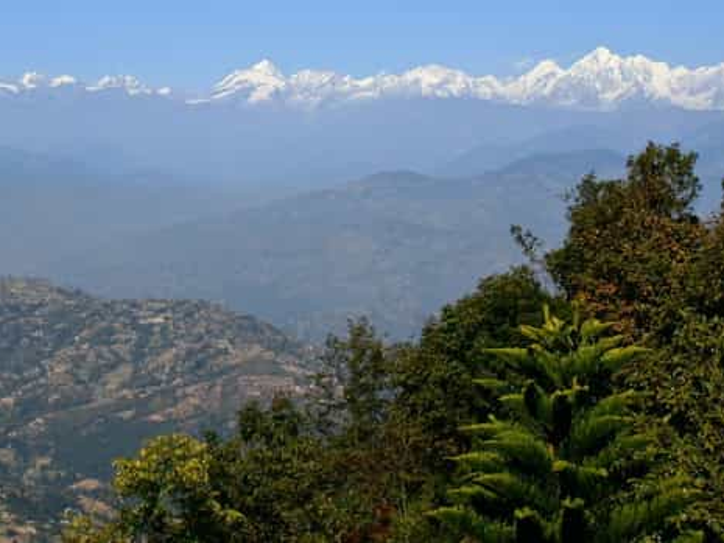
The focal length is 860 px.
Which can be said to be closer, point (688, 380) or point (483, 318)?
point (688, 380)

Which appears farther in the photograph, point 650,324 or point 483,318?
point 483,318

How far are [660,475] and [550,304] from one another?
26224 mm

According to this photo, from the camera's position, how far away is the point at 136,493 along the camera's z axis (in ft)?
133

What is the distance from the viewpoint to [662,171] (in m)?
60.8

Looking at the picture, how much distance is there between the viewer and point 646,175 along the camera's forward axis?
61.1 metres

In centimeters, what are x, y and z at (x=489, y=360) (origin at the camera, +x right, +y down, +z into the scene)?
(721, 501, 4886)

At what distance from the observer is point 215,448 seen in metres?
52.0

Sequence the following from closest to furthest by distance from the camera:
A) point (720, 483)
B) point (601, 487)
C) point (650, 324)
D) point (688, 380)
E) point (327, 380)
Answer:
point (601, 487), point (720, 483), point (688, 380), point (650, 324), point (327, 380)

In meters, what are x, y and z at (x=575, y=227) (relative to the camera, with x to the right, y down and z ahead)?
(15.75, -3.22, 64.03)

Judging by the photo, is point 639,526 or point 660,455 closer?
point 639,526

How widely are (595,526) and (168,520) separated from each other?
2946 cm

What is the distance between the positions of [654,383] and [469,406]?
69.0 feet

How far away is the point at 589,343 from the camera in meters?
20.6

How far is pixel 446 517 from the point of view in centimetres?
2012

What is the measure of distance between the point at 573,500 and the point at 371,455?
3575 cm

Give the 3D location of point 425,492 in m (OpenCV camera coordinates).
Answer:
(3.59, 12.45, 48.64)

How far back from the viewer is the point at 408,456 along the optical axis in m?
52.3

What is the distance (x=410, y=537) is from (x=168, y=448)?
12529mm

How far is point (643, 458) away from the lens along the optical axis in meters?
22.7

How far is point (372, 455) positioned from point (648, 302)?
2061 centimetres

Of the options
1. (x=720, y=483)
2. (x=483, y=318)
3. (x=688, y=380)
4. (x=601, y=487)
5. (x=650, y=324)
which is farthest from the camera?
(x=483, y=318)

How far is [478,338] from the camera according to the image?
53428 mm
